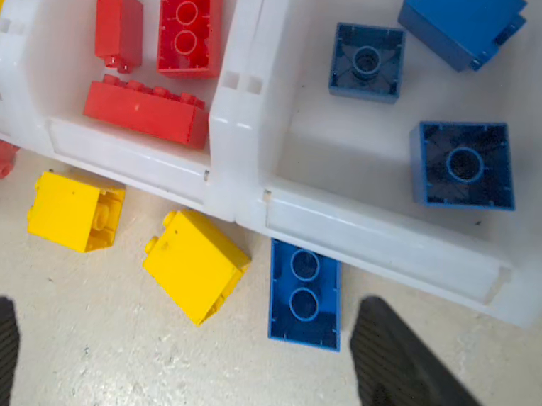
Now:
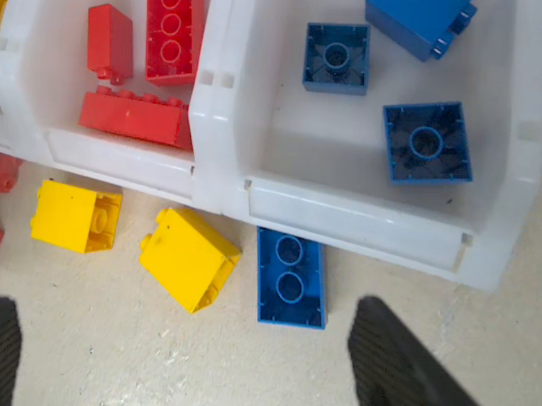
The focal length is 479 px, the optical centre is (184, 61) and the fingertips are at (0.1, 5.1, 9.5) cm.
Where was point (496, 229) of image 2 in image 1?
[540, 266]
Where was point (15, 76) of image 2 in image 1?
[18, 61]
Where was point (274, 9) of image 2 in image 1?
[303, 6]
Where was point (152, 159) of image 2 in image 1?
[162, 159]
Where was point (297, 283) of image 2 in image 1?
[312, 300]
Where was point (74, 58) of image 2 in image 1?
[80, 43]
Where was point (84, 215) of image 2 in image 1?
[85, 212]
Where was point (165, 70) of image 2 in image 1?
[178, 62]
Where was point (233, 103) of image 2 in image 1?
[260, 110]
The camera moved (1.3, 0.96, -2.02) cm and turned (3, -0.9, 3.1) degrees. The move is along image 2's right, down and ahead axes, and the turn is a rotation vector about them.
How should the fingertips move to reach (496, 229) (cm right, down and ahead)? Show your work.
In image 1: (540, 266)
Lens distortion: small
Corrected for the turn = (540, 266) rotated by (-3, 0.9, -3.1) degrees = (572, 278)
Disparity in x = 572 - 496 = 76 px
Pixels from centre = 572 - 184 = 388 px
Depth = (focal length * move right - pixels from centre * move ahead) / disparity = (479 * 1.3 - 388 * (-2.02)) / 76 = (622.7 - (-783.76)) / 76 = 1406.46 / 76 = 18.5 cm
Right of the camera ~ 12.0 cm
Down from the camera ~ 6.1 cm
From the fingertips = (right, down, depth) - fingertips = (12.0, 6.1, 18.5) - (0.1, 5.1, 9.5) = (11.9, 1.0, 9.0) cm
If I closed now, would that point be between the fingertips? no
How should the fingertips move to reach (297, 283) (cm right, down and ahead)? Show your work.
In image 1: (312, 300)
Lens distortion: small
Corrected for the turn = (312, 300) rotated by (-3, 0.9, -3.1) degrees = (338, 326)
Disparity in y = 326 - 283 = 43 px
Pixels from centre = 326 - 61 = 265 px
Depth = (focal length * move down - pixels from centre * move ahead) / disparity = (479 * 0.96 - 265 * (-2.02)) / 43 = (459.84 - (-535.3)) / 43 = 995.14 / 43 = 23.1 cm
Right of the camera ~ 5.4 cm
Down from the camera ~ 10.0 cm
From the fingertips = (right, down, depth) - fingertips = (5.4, 10.0, 23.1) - (0.1, 5.1, 9.5) = (5.3, 4.9, 13.6) cm
If I closed now, would that point be between the fingertips? no
